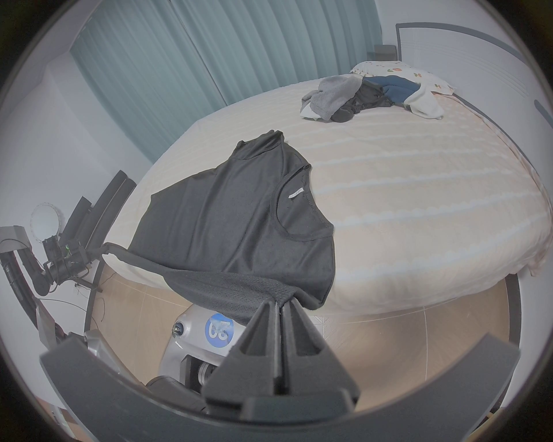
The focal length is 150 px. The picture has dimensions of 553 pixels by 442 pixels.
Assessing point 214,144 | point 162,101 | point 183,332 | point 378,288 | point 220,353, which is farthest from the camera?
point 162,101

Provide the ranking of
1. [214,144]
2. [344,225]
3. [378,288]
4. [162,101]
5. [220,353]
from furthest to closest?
[162,101] → [214,144] → [220,353] → [344,225] → [378,288]

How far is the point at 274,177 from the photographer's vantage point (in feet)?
1.029

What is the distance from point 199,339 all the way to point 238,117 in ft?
3.242

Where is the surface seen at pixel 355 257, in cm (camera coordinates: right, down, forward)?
(10.6, 4.8, 18.2)

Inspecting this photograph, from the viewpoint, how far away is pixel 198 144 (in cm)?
67.1

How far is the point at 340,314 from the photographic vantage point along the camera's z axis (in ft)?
0.722

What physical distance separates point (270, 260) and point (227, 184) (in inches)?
9.12

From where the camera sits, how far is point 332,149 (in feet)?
1.030

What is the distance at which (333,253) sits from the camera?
19.4 cm

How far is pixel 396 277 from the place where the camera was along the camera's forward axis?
0.154 meters

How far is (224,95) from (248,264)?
1769 mm

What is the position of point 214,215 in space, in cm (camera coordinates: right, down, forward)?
(-13.4, -1.3, 31.1)

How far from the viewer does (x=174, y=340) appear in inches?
13.04

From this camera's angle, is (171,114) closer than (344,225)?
No

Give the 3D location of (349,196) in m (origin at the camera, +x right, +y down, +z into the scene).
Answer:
(0.123, -0.042, 0.234)

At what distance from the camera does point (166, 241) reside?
0.323 m

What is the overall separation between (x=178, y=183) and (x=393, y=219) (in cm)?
60.3

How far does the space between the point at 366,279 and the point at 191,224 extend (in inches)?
14.10

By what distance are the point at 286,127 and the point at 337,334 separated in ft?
2.386

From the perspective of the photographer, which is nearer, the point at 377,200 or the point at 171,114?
the point at 377,200

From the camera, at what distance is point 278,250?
221mm

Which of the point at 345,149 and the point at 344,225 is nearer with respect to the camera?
the point at 344,225
